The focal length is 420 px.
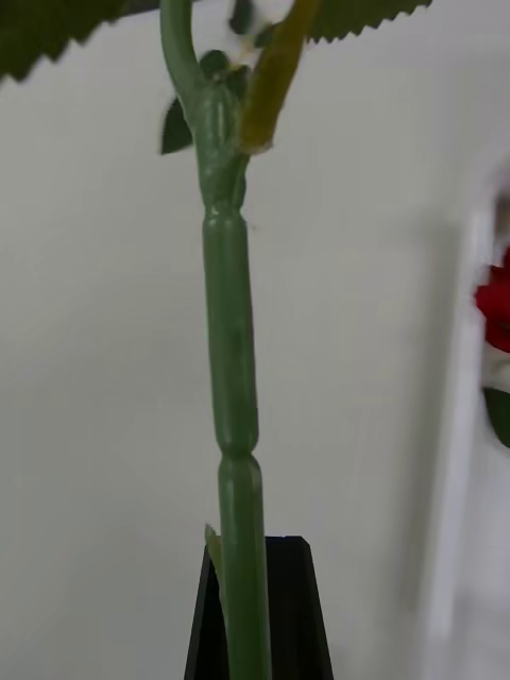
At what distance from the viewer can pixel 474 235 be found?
29.9 cm

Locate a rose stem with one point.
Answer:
[231, 352]

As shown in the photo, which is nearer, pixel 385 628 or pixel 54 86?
pixel 385 628

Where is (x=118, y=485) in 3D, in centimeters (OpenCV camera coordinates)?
(-12.5, 13.8, 39.8)

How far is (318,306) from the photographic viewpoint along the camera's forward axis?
339 mm

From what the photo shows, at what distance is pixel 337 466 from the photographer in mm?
322

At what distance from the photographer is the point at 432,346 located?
0.304 metres

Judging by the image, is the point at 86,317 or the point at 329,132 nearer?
the point at 329,132

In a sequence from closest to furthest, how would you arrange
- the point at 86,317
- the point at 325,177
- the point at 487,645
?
the point at 487,645, the point at 325,177, the point at 86,317

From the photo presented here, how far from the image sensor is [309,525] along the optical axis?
1.072 feet

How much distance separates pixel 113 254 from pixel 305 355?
0.744 ft

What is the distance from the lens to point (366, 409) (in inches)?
12.51

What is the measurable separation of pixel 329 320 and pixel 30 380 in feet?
1.090

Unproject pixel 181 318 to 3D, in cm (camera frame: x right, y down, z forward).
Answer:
(-6.3, -2.2, 38.8)

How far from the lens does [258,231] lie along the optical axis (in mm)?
365

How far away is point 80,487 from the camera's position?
16.38 inches

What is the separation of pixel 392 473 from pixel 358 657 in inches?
5.44

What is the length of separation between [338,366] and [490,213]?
0.508 feet
